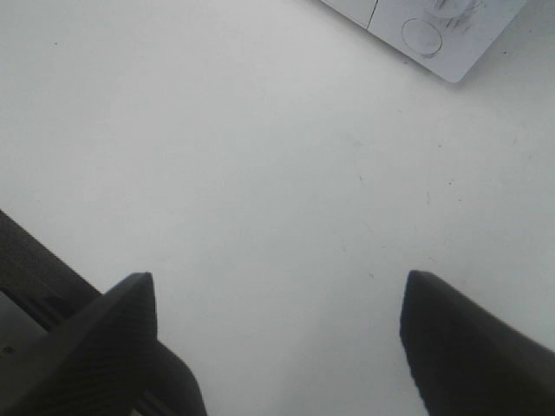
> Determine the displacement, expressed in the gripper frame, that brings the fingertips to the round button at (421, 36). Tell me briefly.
Roughly 12.3 cm right, 6.3 cm up and 27.7 cm forward.
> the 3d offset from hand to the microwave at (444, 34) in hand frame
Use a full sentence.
The fingertips need to go 13.6 cm right, 6.5 cm up and 25.9 cm forward.
